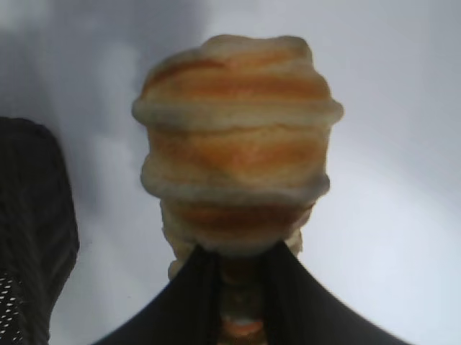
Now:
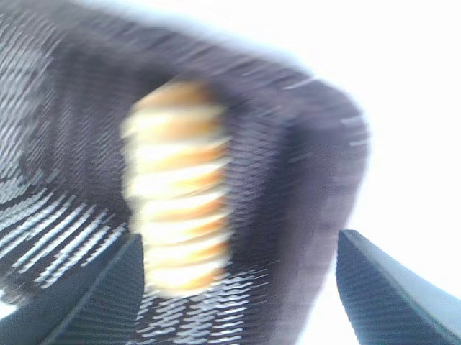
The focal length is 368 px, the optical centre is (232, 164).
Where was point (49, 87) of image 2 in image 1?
out of view
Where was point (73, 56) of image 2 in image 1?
out of view
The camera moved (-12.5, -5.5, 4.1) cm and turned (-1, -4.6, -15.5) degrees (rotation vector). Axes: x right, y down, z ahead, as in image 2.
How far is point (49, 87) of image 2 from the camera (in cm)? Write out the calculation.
In image 1: out of view, so can't triangulate
Estimated depth ≈ 34.2 cm
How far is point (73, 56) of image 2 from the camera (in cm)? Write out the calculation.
In image 1: out of view, so can't triangulate
Estimated depth ≈ 32.4 cm
